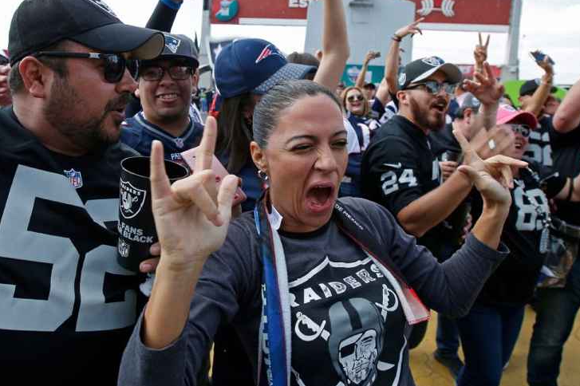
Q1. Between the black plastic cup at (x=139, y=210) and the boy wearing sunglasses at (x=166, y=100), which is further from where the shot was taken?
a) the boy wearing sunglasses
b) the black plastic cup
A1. a

